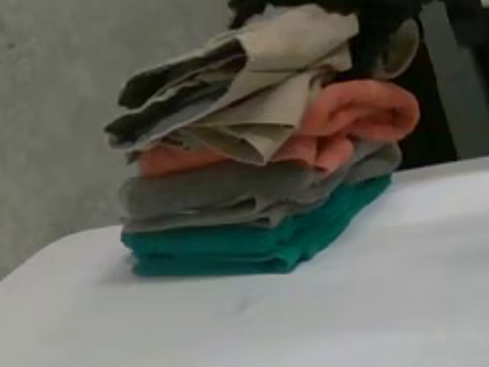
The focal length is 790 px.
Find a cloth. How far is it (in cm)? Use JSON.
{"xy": [236, 251], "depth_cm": 65.7}
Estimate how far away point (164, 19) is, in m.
1.315
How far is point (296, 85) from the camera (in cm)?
59.3
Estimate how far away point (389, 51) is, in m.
0.642
